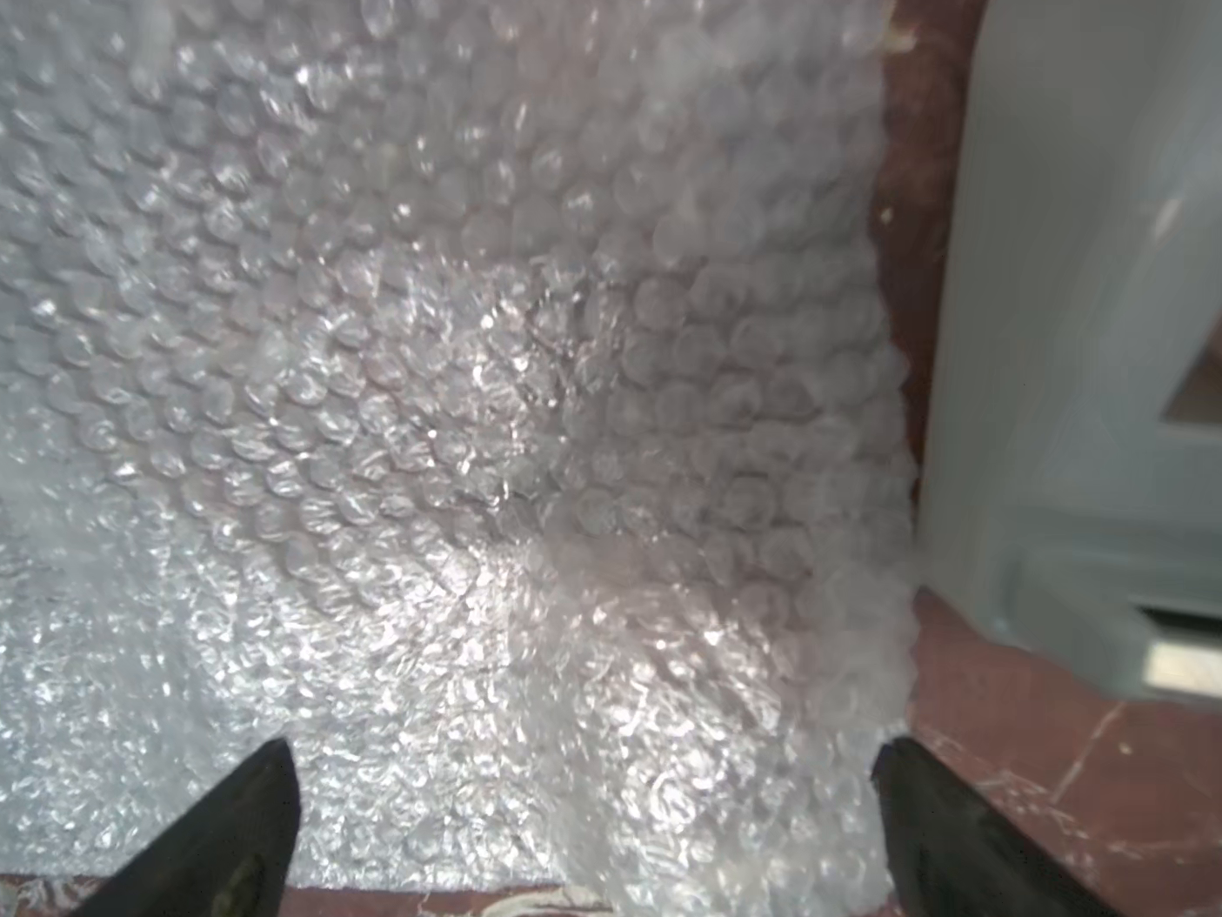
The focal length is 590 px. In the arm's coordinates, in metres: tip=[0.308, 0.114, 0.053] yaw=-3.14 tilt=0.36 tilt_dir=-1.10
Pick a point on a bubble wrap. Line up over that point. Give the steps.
Bubble wrap: at (335, 368)
Spot straight below the gripper: (619, 640)
Gap right in the image ≈ -0.068 m
Gap up in the image ≈ 0.058 m
Image right, in the arm's axes = (cos(yaw), sin(yaw)) = (cos(-3.14), sin(-3.14)) = (-1.000, -0.002)
Image up, in the arm's axes = (-sin(yaw), cos(yaw)) = (0.002, -1.000)
Move = gap right × image right + gap up × image up = -0.068 × (-1.000, -0.002) + 0.058 × (0.002, -1.000) = (0.068, -0.058) m
Target = tip + move = (0.308, 0.114) + (0.068, -0.058) = (0.376, 0.056) m
Distance to move = √(0.068² + (-0.058)²) = 0.089 m
Lined up already (within 0.02 m)? 0.089 ≥ 0.02, so no
